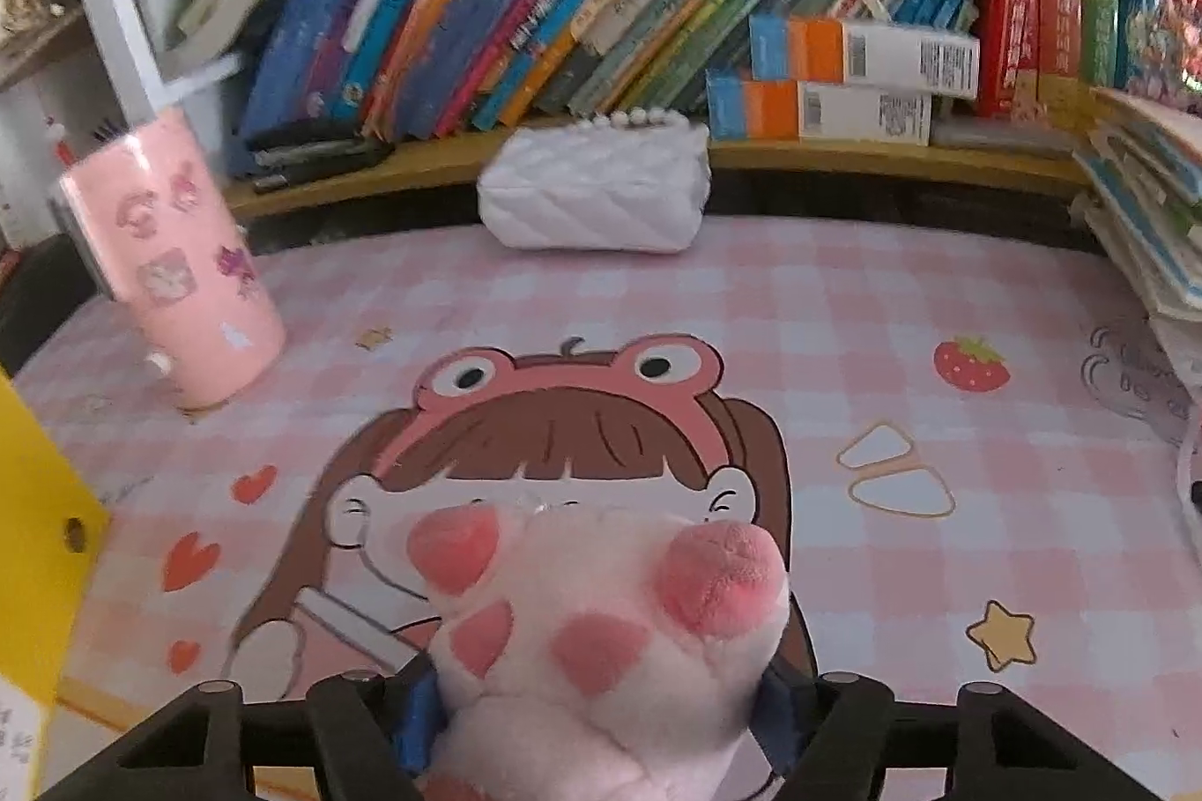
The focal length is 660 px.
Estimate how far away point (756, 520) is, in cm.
22.5
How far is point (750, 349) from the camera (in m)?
0.288
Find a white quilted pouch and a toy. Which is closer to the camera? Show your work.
White quilted pouch: at (588, 185), depth ≈ 31.9 cm
Toy: at (603, 650), depth ≈ 10.4 cm
Compare the depths: 10.4 < 31.9
Closer: toy
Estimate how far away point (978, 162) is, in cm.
33.0
